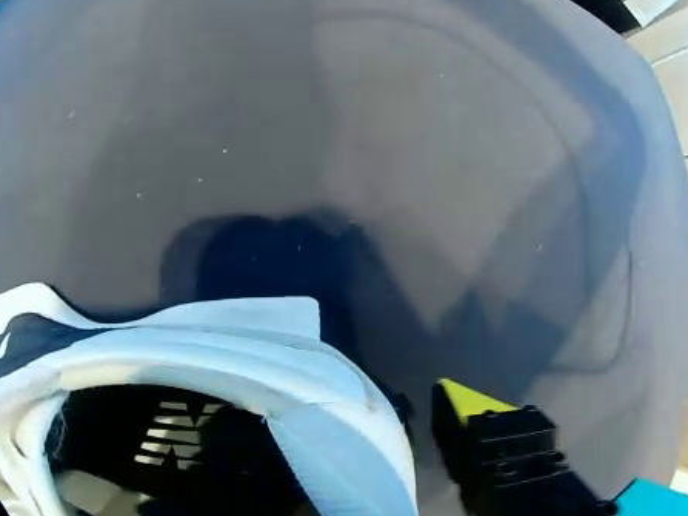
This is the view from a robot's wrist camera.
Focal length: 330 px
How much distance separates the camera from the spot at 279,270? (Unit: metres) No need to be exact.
0.15 metres
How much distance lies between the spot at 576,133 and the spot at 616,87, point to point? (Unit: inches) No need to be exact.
6 inches
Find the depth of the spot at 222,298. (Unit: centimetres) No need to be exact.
15 centimetres
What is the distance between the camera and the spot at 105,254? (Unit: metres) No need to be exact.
0.14 metres
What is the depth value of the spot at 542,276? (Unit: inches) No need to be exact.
7 inches
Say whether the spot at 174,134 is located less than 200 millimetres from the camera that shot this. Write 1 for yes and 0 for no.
1
